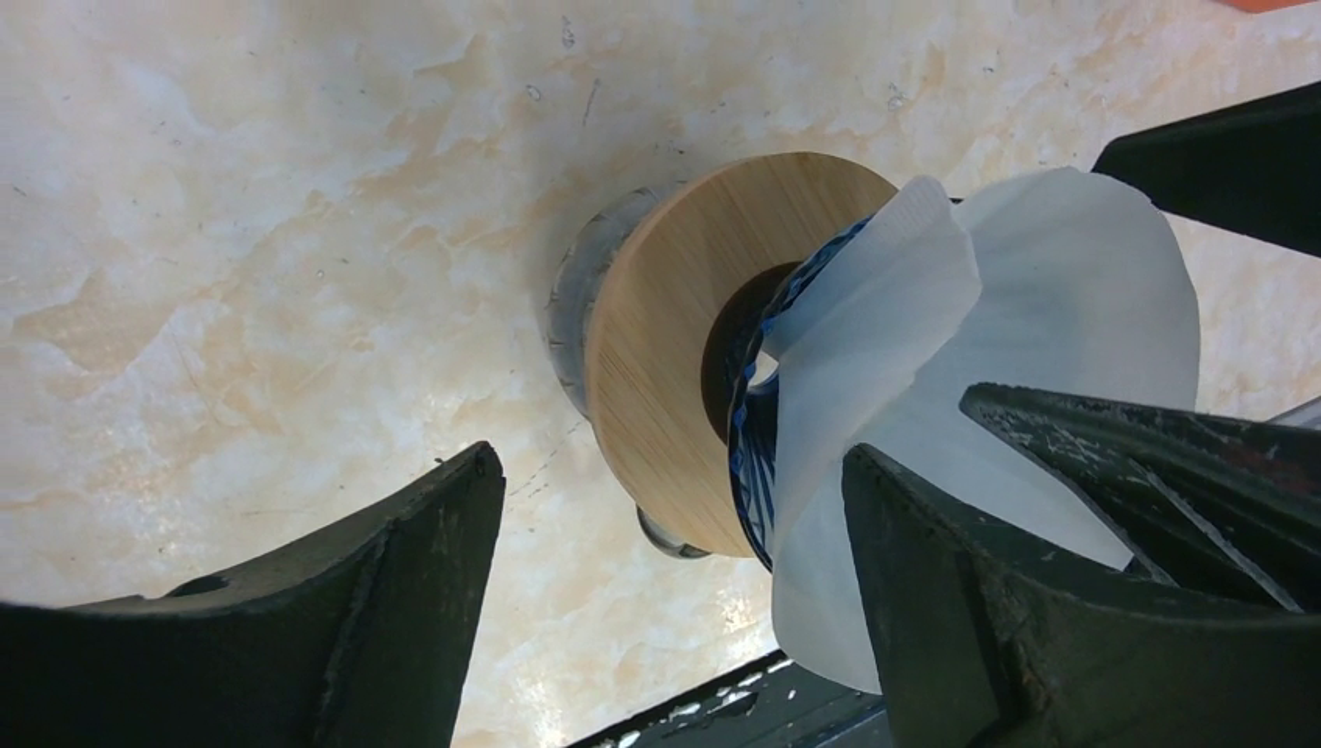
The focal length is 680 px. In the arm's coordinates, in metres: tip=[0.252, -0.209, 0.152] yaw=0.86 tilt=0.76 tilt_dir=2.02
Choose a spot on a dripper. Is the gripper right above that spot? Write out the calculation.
Dripper: pixel (655, 343)
Spot straight below the gripper: (625, 423)
Gap right in the picture ≈ 0.007 m
Gap up in the picture ≈ 0.022 m
Picture right, in the arm's axes = (cos(yaw), sin(yaw)) = (cos(0.86), sin(0.86)) = (0.652, 0.758)
Picture up, in the arm's axes = (-sin(yaw), cos(yaw)) = (-0.758, 0.652)
Move = gap right × picture right + gap up × picture up = 0.007 × (0.652, 0.758) + 0.022 × (-0.758, 0.652) = (-0.012, 0.020) m
New position = tip + move = (0.252, -0.209) + (-0.012, 0.020) = (0.240, -0.189) m
Distance to move = √((-0.012)² + 0.020²) = 0.023 m
Lined up (within 0.02 m)? 0.023 ≥ 0.02, so no
